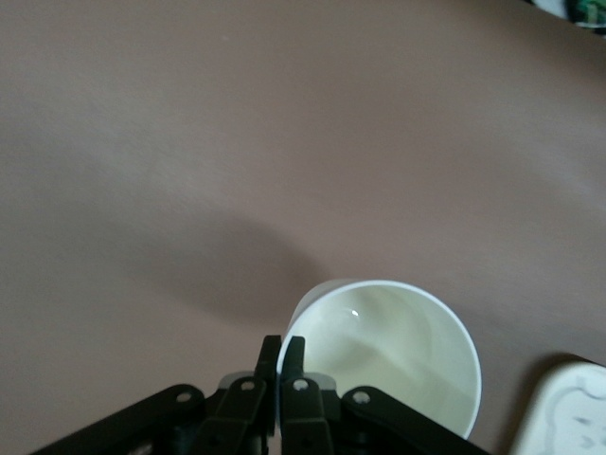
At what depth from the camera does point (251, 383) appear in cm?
11.9

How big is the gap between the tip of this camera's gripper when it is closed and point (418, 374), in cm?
6.6

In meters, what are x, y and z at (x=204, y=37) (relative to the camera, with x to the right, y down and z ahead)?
(-0.074, -0.142, 0.268)

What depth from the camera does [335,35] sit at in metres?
0.268

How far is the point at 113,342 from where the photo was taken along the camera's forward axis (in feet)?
0.884

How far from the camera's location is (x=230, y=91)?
26.8cm

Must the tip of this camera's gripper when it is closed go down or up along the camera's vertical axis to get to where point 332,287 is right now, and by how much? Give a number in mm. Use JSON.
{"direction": "up", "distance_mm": 38}

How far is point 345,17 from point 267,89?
0.256 ft

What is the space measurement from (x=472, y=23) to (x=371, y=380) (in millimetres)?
260

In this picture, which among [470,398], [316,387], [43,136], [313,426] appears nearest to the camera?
[313,426]

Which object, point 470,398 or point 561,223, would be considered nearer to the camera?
point 470,398

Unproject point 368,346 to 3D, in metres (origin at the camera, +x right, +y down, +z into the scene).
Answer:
(0.035, 0.065, 0.206)

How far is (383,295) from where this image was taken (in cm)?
20.1

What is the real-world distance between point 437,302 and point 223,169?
17.9cm

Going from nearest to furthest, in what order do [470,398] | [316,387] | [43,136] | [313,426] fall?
[313,426] < [316,387] < [470,398] < [43,136]

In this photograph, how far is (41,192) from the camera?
0.268 meters

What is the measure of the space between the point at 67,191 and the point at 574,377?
15.55 inches

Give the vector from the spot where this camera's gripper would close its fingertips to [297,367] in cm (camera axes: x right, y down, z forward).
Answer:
(0.7, -1.3, -3.1)

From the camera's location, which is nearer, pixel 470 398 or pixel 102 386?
pixel 470 398

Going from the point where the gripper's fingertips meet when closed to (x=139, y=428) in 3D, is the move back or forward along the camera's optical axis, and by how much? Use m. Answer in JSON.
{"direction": "back", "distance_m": 0.068}

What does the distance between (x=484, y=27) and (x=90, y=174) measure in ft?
1.017

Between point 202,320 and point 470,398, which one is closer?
point 470,398

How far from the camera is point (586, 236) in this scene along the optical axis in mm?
270

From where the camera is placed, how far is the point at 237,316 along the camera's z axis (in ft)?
0.885

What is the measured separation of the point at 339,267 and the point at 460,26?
19.9 cm

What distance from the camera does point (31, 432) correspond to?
27.0 cm

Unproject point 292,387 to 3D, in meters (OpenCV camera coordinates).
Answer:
(-0.004, 0.050, 0.118)
